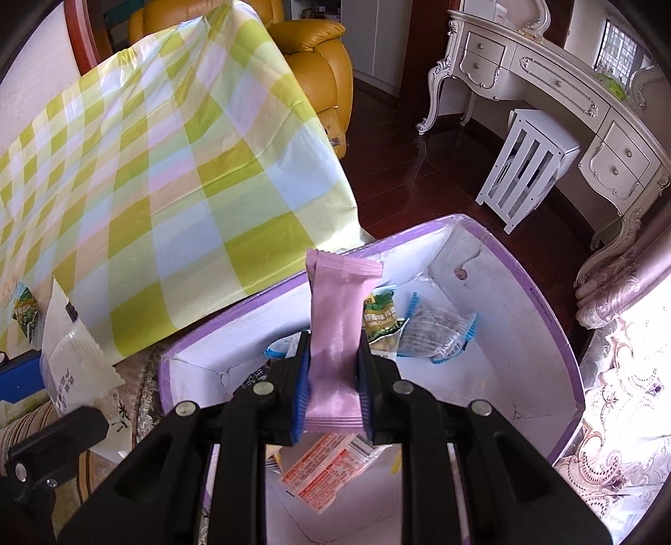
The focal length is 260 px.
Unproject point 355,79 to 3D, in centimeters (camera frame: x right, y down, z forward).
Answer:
(17.9, -165.1, 170.4)

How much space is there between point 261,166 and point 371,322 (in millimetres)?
182

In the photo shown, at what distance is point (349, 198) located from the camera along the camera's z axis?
7.39 inches

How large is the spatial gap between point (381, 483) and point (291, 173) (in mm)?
310

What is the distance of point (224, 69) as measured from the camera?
0.206 m

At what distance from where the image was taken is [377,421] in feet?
0.226

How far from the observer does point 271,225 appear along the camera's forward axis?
0.182 m

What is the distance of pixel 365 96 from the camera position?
1533 millimetres

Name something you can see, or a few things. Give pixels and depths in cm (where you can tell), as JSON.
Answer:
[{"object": "pink snack bar", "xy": [337, 336], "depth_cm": 10.6}, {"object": "yellow armchair", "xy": [318, 54], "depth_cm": 72.6}, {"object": "white stool", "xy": [529, 162], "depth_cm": 68.4}, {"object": "open box", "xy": [557, 336]}, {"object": "pastry", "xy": [71, 356]}]

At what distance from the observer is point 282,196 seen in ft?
0.638

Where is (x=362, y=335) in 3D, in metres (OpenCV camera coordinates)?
(0.013, 0.026, 0.113)

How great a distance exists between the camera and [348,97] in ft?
2.869

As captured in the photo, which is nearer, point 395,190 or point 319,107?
point 319,107

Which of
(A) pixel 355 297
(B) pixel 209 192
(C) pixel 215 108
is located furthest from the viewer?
(C) pixel 215 108

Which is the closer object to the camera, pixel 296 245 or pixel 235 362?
pixel 296 245

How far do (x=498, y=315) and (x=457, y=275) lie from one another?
6.9cm

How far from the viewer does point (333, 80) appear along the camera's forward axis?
780 millimetres

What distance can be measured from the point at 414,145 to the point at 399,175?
310mm
